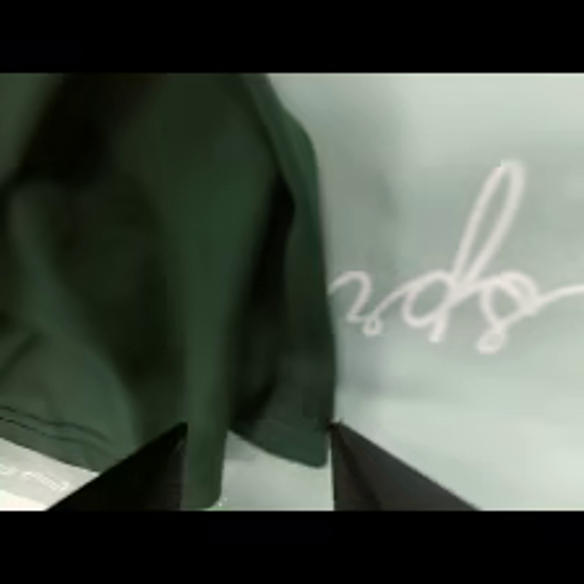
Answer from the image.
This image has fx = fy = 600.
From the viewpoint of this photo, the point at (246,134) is 0.154 metres away.
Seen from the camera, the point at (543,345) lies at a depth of 0.149 metres.
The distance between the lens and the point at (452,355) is 0.163 metres.
